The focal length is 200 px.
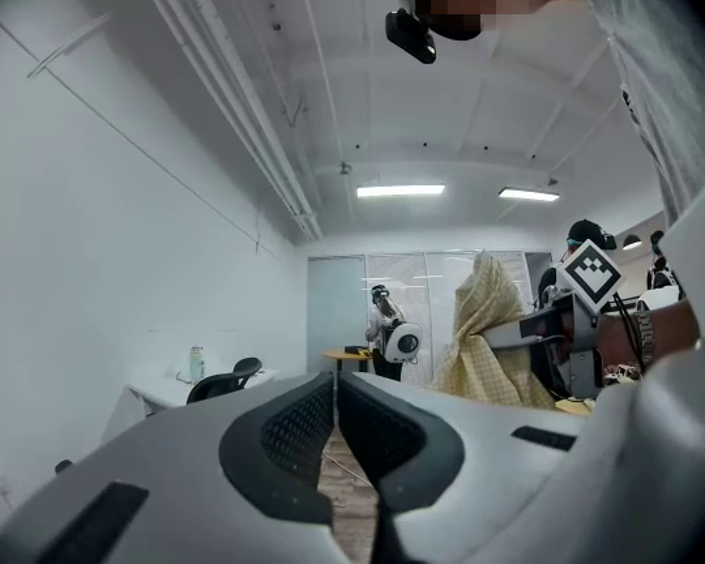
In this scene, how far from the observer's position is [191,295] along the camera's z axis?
1.243 meters

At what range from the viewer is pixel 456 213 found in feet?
12.135

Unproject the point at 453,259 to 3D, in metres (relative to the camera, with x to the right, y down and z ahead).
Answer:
(1.927, -0.426, 3.564)

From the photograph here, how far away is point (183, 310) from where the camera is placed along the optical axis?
115.5 cm

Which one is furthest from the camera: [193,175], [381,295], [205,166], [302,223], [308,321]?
[308,321]

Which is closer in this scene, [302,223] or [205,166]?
[205,166]

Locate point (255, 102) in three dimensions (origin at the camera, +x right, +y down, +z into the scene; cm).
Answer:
(-72.6, -141.0, 109.2)

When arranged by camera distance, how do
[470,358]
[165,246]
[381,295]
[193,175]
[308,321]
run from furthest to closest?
1. [308,321]
2. [381,295]
3. [193,175]
4. [165,246]
5. [470,358]

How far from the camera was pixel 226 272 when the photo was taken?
1707mm

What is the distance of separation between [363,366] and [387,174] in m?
3.062

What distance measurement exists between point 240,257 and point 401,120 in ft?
9.356

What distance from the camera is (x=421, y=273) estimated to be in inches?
139.65

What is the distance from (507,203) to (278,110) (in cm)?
462.1

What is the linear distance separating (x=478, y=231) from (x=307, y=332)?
12.661ft

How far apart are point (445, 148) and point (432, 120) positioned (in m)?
0.610

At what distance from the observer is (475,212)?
145.04 inches

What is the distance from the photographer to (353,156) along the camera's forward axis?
2865 mm

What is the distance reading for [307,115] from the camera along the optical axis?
2.195m

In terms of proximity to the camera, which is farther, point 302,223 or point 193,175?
point 302,223

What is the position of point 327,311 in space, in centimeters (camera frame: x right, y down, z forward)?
(-45.1, 52.7, 347.1)

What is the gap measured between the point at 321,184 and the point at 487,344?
12.115 feet

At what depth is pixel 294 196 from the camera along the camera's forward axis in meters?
2.449

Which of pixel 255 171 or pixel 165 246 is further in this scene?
pixel 255 171
